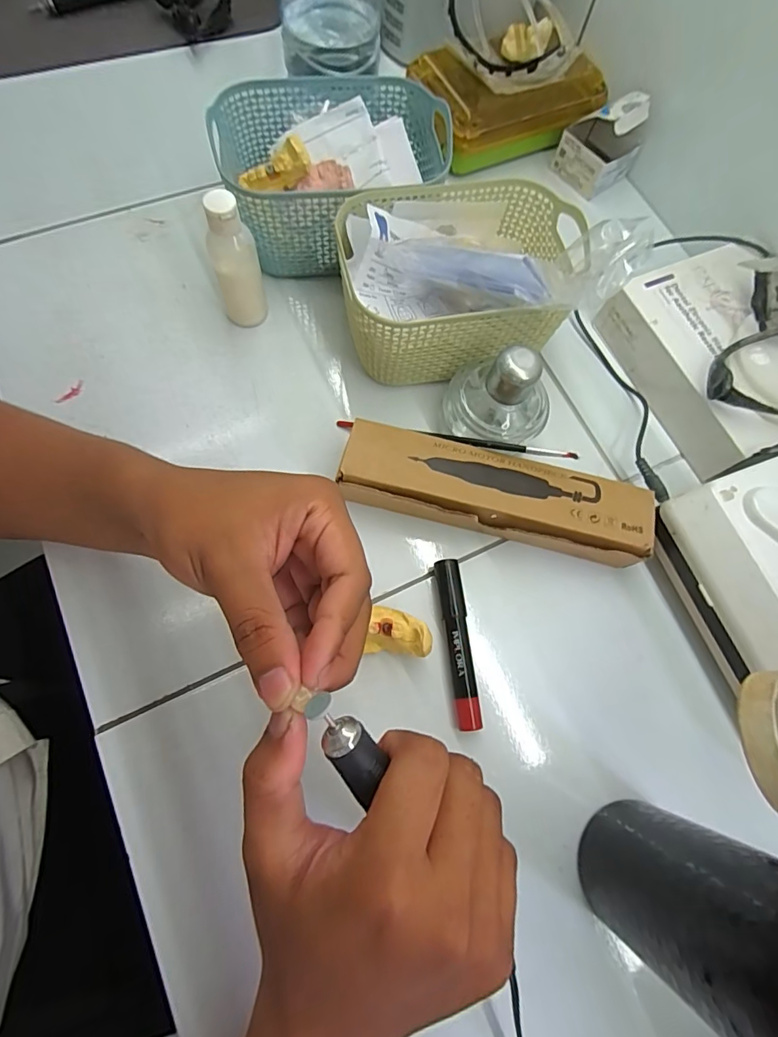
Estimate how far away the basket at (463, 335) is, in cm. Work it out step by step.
Edges: (335, 228), (587, 228)
Actual size ≈ 18.7 cm
Size in the image = 587 − 335 = 252 px
Focal length ≈ 480 px
Distance from the camera = focal length × actual size ÷ size in the image = 480 × 18.7 ÷ 252 = 35.6 cm
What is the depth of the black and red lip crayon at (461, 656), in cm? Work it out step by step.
Edges: (444, 559), (471, 732)
Actual size ≈ 11.5 cm
Size in the image = √((471 − 444)² + (732 − 559)²) = 175 px
Distance from the camera = focal length × actual size ÷ size in the image = 480 × 11.5 ÷ 175 = 31.5 cm
